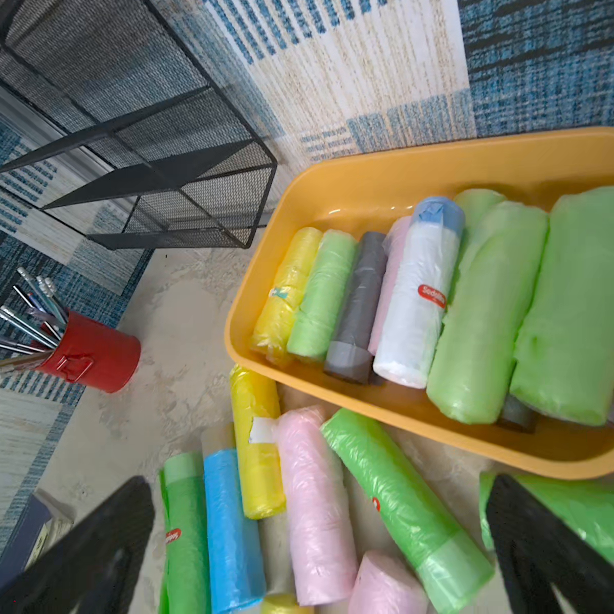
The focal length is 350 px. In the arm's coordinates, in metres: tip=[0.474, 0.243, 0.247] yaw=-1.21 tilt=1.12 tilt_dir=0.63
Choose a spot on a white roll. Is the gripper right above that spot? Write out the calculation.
White roll: at (414, 320)
Spot straight below the gripper: (453, 532)
Gap right in the picture ≈ 0.008 m (measured parallel to the ground, though from here the point appears left of the landing spot)
Gap up in the picture ≈ 0.126 m
Picture right, in the arm's axes = (cos(yaw), sin(yaw)) = (cos(-1.21), sin(-1.21)) = (0.353, -0.936)
Picture up, in the arm's axes = (-sin(yaw), cos(yaw)) = (0.936, 0.353)
Move = gap right · picture right + gap up · picture up = 0.008 · (0.353, -0.936) + 0.126 · (0.936, 0.353) = (0.121, 0.037) m
Target = tip + move = (0.474, 0.243) + (0.121, 0.037) = (0.595, 0.280) m
Length of the move = √(0.121² + 0.037²) = 0.127 m
Lined up (within 0.02 m)? 0.127 ≥ 0.02, so no
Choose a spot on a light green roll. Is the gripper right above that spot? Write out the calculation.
Light green roll: at (583, 304)
Spot straight below the gripper: (453, 532)
Gap right in the picture ≈ 0.108 m
Gap up in the picture ≈ 0.104 m
Picture right, in the arm's axes = (cos(yaw), sin(yaw)) = (cos(-1.21), sin(-1.21)) = (0.353, -0.936)
Picture up, in the arm's axes = (-sin(yaw), cos(yaw)) = (0.936, 0.353)
Move = gap right · picture right + gap up · picture up = 0.108 · (0.353, -0.936) + 0.104 · (0.936, 0.353) = (0.135, -0.064) m
Target = tip + move = (0.474, 0.243) + (0.135, -0.064) = (0.609, 0.179) m
Length of the move = √(0.135² + (-0.064)²) = 0.149 m
Lined up (within 0.02 m)? 0.149 ≥ 0.02, so no
